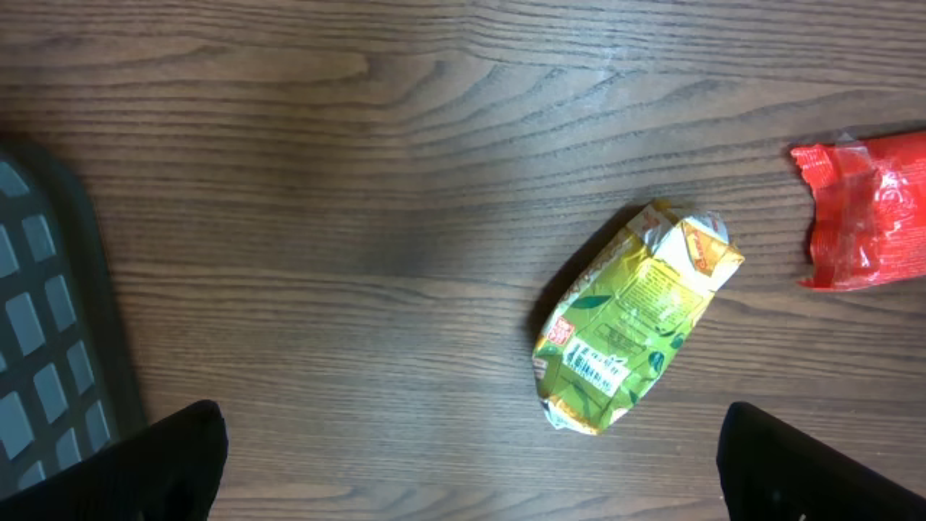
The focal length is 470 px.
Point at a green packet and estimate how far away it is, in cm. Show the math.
Pixel: (628, 311)
Opposite edges: (548, 420), (704, 213)
Span in the image = sqrt((704 - 548)^2 + (420 - 213)^2) = 259 px
Real span ≈ 14.0 cm
Distance = focal length * real span / span in the image = 470 * 14.0 / 259 = 25.4 cm
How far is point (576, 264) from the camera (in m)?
0.283
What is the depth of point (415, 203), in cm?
27.1
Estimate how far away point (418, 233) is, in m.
0.277
